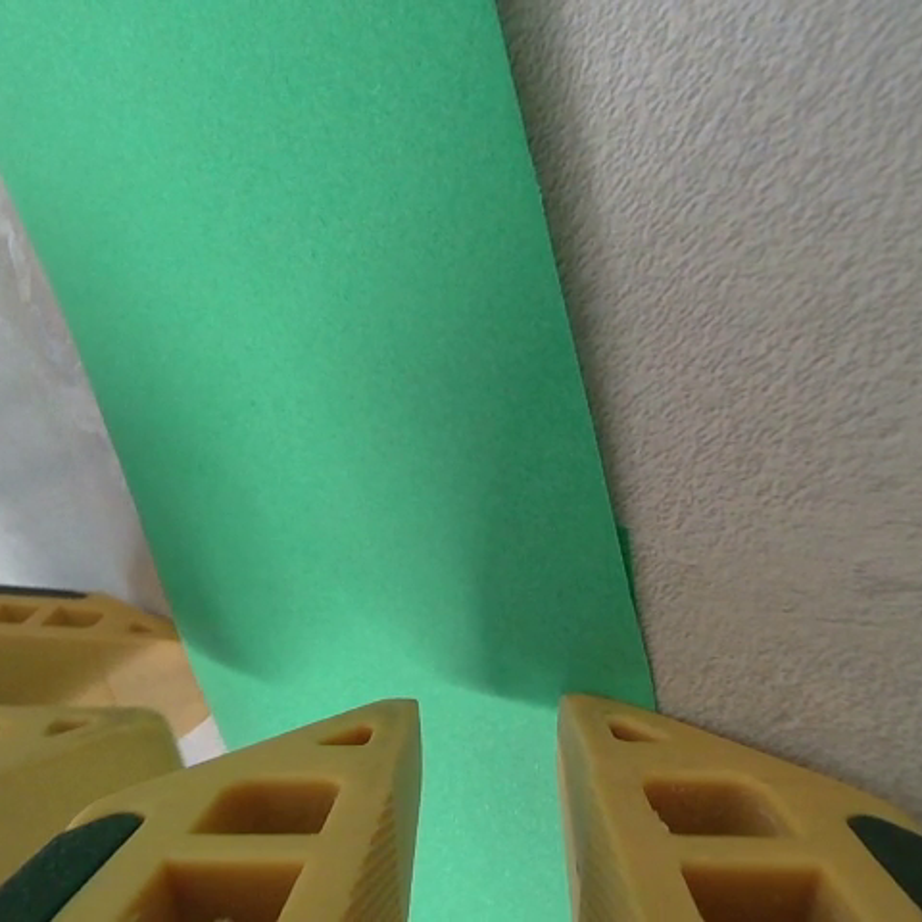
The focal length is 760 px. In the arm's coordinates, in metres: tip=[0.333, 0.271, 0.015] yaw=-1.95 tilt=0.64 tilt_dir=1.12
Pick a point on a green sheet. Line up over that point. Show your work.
Green sheet: at (279, 206)
Going straight down, the gripper lands at: (515, 711)
Error right in the image ≈ -0.033 m
Error up in the image ≈ 0.060 m
Image right, in the arm's axes = (cos(yaw), sin(yaw)) = (cos(-1.95), sin(-1.95)) = (-0.370, -0.929)
Image up, in the arm's axes = (-sin(yaw), cos(yaw)) = (0.929, -0.370)
Move = error right · image right + error up · image up = -0.033 · (-0.370, -0.929) + 0.060 · (0.929, -0.370) = (0.068, 0.008) m
New position = tip + move = (0.333, 0.271) + (0.068, 0.008) = (0.401, 0.279) m
Length of the move = √(0.068² + 0.008²) = 0.068 m
Lined up before moving (within 0.02 m)? 0.068 ≥ 0.02, so no
